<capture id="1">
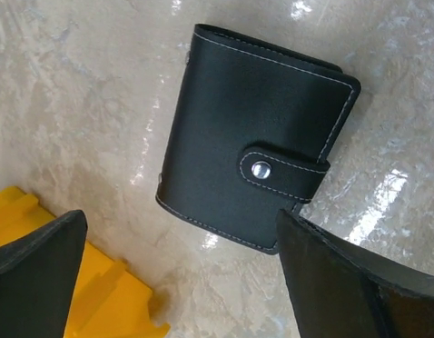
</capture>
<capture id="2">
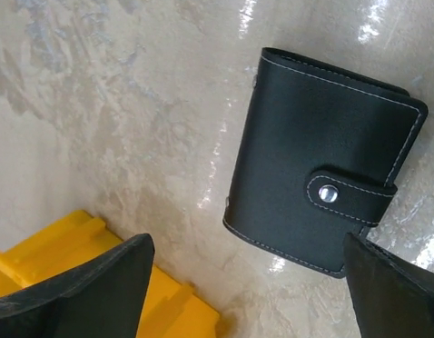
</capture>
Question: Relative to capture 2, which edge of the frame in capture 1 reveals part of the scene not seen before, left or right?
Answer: right

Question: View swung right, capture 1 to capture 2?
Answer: no

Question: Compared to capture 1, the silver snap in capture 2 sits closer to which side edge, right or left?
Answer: right

